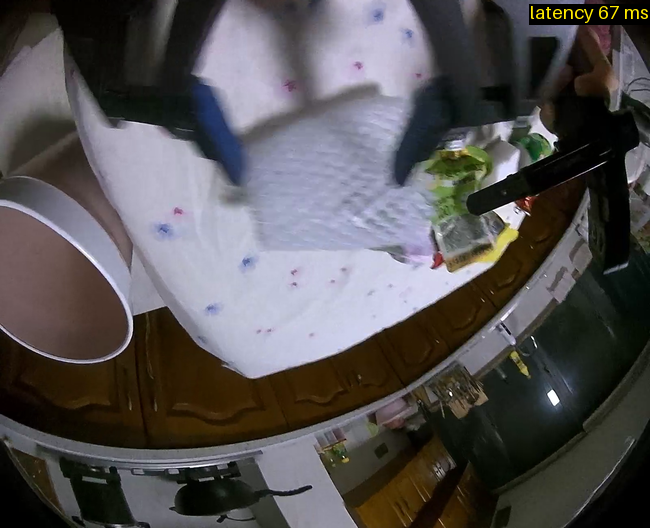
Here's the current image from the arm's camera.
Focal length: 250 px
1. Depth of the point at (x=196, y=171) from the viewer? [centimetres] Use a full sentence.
The z-distance from the camera to the point at (x=196, y=171) is 13 centimetres.
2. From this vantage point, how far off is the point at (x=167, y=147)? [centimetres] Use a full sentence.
In this image, the depth of the point at (x=167, y=147) is roughly 11 centimetres.
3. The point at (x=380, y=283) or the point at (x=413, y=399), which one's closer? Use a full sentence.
Between the point at (x=413, y=399) and the point at (x=380, y=283), the one closer to the camera is the point at (x=380, y=283).
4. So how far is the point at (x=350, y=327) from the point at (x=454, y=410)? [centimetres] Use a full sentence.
The point at (x=454, y=410) lies at a distance from the point at (x=350, y=327) of about 167 centimetres.
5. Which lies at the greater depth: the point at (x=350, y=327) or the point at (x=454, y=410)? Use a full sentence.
Checking the point at (x=350, y=327) against the point at (x=454, y=410), the farther from the camera turns out to be the point at (x=454, y=410).
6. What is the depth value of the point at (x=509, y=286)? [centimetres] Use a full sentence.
The estimated depth of the point at (x=509, y=286) from the camera is 107 centimetres.
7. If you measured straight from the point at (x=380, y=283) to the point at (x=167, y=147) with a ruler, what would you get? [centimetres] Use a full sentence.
The estimated distance from the point at (x=167, y=147) to the point at (x=380, y=283) is 29 centimetres.
